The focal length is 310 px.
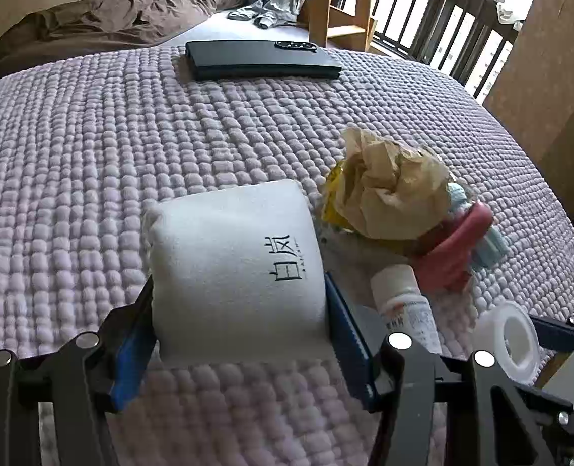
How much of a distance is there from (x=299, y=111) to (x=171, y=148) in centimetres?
10.1

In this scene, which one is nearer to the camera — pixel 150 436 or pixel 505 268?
pixel 150 436

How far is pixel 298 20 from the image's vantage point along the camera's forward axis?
1.386m

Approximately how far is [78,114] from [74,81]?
0.057 metres

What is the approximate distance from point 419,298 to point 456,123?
0.250m

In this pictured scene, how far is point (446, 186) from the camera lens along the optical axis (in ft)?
0.437

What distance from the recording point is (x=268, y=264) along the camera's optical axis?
0.090 meters

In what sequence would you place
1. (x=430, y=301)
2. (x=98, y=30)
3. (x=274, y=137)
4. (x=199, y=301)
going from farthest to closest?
1. (x=98, y=30)
2. (x=274, y=137)
3. (x=430, y=301)
4. (x=199, y=301)

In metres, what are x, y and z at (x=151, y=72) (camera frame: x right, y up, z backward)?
(-0.111, 0.136, -0.219)

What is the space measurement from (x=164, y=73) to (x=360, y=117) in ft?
0.546

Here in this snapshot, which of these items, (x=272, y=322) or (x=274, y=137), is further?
(x=274, y=137)

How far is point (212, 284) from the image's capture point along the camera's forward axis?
8.5 cm

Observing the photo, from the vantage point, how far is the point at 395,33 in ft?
5.549

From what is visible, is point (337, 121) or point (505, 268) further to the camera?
point (337, 121)

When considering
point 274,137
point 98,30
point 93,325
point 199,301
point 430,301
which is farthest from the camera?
point 98,30

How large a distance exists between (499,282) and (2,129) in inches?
14.96

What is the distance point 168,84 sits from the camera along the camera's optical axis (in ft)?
0.695

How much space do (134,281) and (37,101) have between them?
190 millimetres

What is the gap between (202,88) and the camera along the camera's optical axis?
21.6 cm

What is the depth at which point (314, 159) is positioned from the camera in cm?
19.4

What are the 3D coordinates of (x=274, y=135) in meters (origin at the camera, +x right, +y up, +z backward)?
(-0.007, 0.065, -0.200)

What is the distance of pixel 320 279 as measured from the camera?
95mm

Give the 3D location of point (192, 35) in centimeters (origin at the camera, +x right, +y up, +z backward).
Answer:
(-39.8, 88.4, -114.5)
